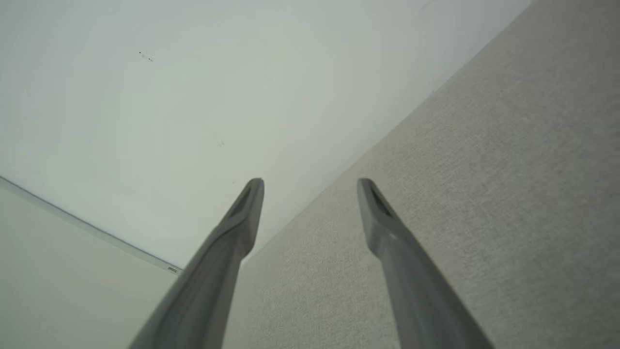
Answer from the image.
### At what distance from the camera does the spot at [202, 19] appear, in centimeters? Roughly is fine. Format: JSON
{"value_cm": 50}

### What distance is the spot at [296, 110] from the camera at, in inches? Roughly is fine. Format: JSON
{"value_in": 23}

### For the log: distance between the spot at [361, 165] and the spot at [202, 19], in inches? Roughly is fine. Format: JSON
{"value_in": 18}

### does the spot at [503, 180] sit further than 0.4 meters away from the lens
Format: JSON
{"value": false}

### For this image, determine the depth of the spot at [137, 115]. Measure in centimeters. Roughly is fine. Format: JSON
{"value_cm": 65}

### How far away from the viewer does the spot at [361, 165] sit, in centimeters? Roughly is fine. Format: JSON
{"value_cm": 43}

